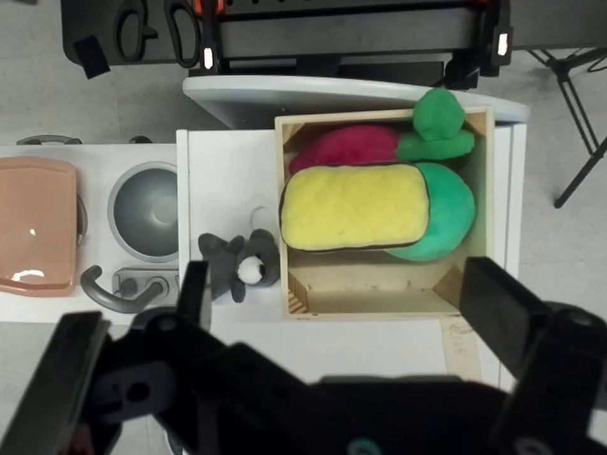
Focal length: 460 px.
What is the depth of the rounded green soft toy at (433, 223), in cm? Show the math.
Physical size ≈ 5.9 cm
Edges: (420, 261), (452, 171)
Size in pixels = sqrt((452 - 420)^2 + (261 - 171)^2) = 96 px
Depth = focal length * physical size / size in pixels = 460 * 5.9 / 96 = 28.3 cm
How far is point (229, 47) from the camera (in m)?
0.465
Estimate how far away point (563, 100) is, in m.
1.078
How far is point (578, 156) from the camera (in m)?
1.090
